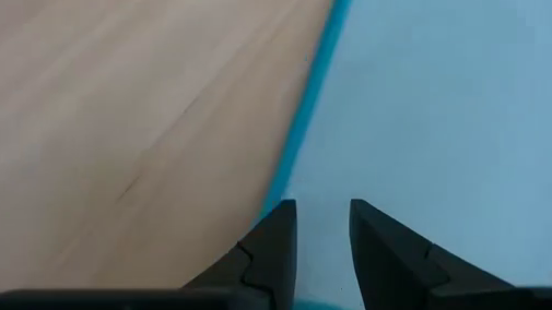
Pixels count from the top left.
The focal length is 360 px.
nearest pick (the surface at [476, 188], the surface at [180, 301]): surface at [180, 301]
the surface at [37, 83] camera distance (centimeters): 9.7
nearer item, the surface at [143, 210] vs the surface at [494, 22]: surface at [143, 210]
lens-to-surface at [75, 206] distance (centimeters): 9.8
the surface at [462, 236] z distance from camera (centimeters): 15.9
